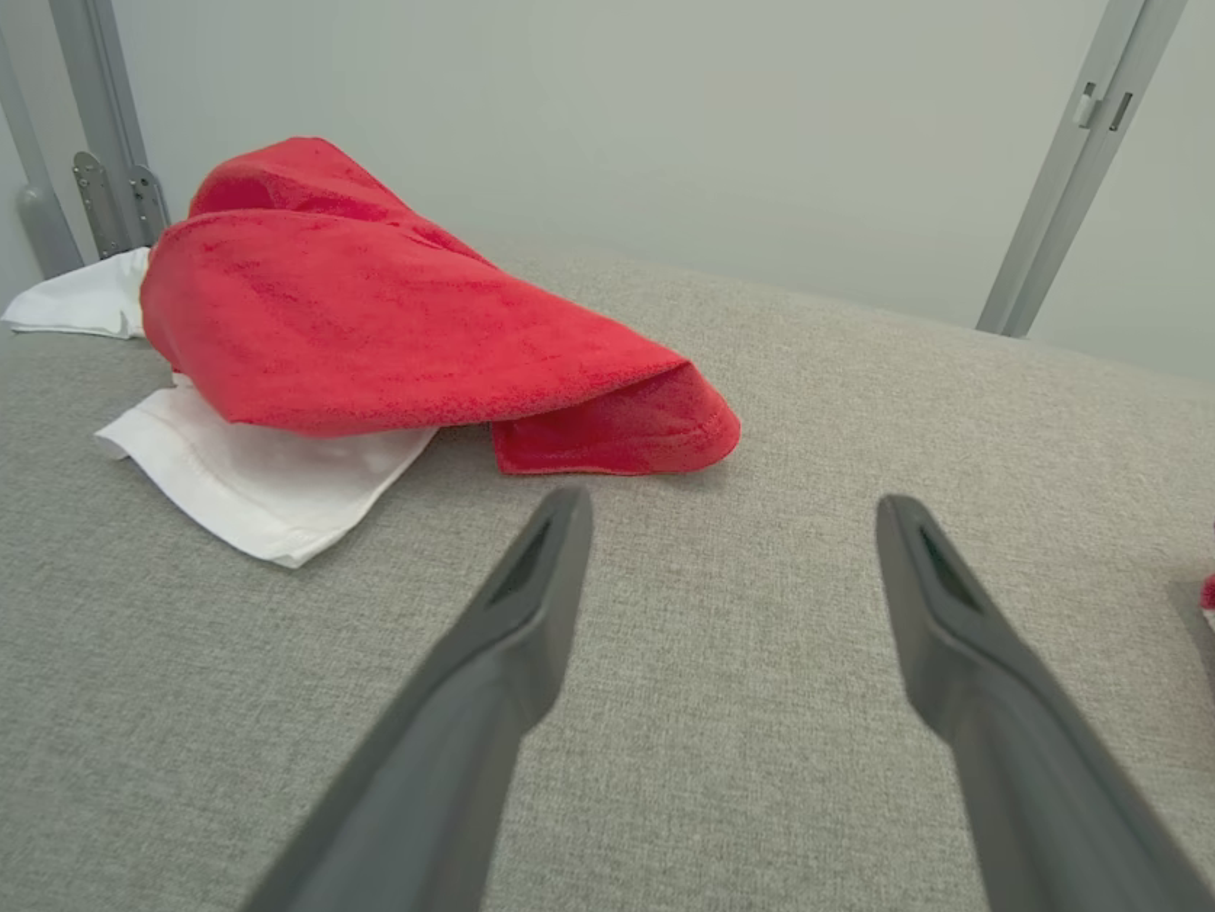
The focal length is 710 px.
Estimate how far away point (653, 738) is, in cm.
19.3
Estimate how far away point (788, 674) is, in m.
0.21
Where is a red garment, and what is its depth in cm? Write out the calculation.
Position in the image: (333, 317)
Opposite edges: (181, 222), (592, 471)
Span in the image = √((592 − 181)² + (471 − 222)²) = 481 px
True span ≈ 15.5 cm
Depth = focal length × true span / span in the image = 710 × 15.5 / 481 = 22.9 cm
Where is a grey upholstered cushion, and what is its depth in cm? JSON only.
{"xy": [82, 694], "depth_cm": 17.8}
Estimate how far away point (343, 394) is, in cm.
21.3
